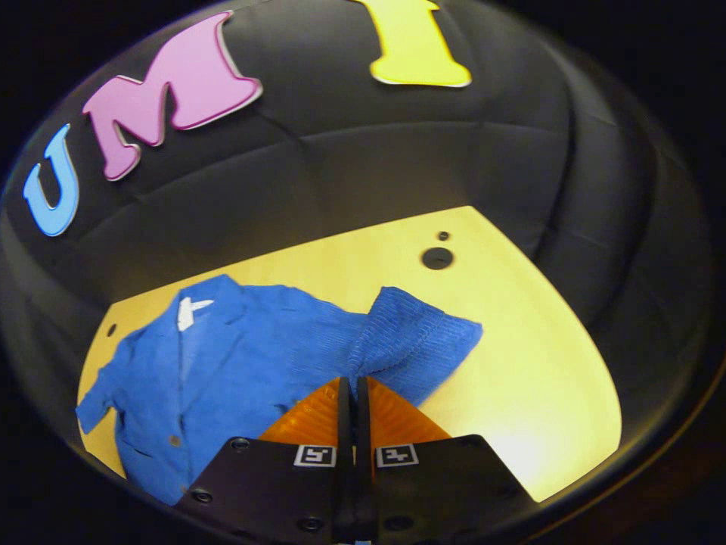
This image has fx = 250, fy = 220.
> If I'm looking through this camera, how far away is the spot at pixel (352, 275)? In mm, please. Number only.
376
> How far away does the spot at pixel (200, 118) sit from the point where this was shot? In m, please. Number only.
0.216
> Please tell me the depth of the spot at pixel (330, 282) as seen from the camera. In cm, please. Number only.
37.2
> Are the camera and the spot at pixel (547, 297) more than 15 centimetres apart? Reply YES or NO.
YES
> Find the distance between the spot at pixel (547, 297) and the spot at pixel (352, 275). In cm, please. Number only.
29.6
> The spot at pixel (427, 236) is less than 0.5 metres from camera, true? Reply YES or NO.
YES
